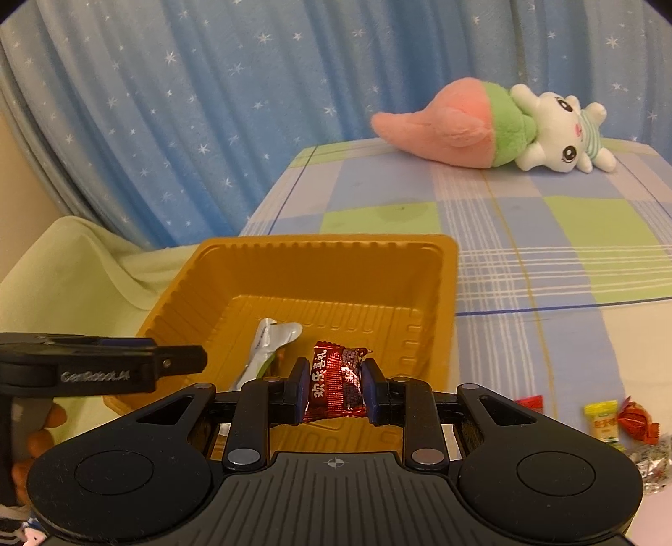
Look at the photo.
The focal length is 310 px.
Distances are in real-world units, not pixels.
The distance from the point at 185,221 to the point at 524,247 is 98 centimeters.
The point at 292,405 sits 9 centimeters from the camera.
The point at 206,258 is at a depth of 33 centimeters.
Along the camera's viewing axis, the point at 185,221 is 95 centimeters out.
